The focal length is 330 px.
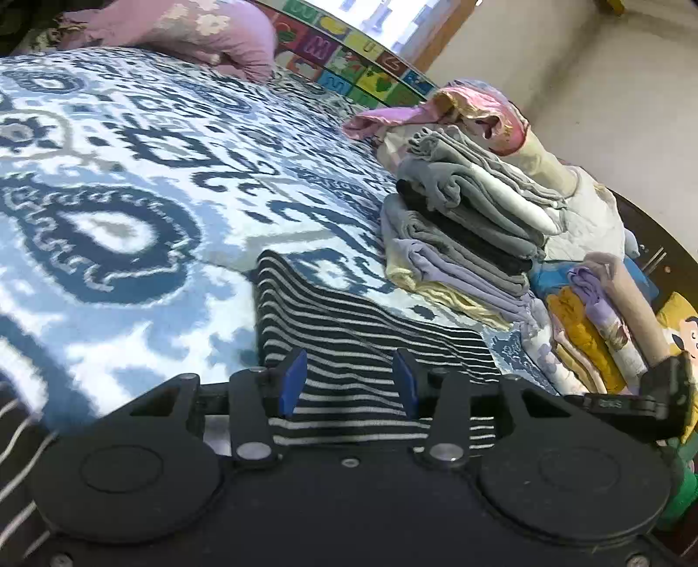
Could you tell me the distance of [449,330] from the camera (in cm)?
35.8

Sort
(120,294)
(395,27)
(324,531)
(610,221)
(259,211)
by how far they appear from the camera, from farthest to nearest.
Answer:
(395,27) → (610,221) → (259,211) → (120,294) → (324,531)

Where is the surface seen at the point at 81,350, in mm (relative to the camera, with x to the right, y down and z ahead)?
(-138, 35, 121)

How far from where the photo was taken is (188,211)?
0.256 metres

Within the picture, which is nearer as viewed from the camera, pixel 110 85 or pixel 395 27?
pixel 110 85

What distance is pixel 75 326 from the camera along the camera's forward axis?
12.7 cm

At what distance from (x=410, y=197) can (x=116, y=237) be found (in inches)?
13.29

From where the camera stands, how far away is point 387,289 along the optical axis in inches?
14.35

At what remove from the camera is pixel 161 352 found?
0.505ft

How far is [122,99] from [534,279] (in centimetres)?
108.6

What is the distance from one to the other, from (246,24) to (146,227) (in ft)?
3.052

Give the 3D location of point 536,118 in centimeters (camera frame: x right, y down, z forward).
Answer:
(110.1, -96.7, 152.4)

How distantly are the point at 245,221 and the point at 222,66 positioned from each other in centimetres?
81.2

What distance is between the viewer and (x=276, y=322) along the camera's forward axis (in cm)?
20.3

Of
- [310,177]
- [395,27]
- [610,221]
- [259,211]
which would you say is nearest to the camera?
[259,211]

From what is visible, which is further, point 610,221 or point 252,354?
point 610,221

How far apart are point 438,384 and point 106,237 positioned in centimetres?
22.5

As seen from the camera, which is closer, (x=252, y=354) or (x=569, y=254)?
(x=252, y=354)

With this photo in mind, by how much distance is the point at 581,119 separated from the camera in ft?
4.129

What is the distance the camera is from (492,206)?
1.210 feet

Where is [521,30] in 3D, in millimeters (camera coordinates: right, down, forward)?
(951, -1399, 1216)

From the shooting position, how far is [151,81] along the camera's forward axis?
47.1 centimetres

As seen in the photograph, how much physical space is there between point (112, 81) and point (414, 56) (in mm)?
1425
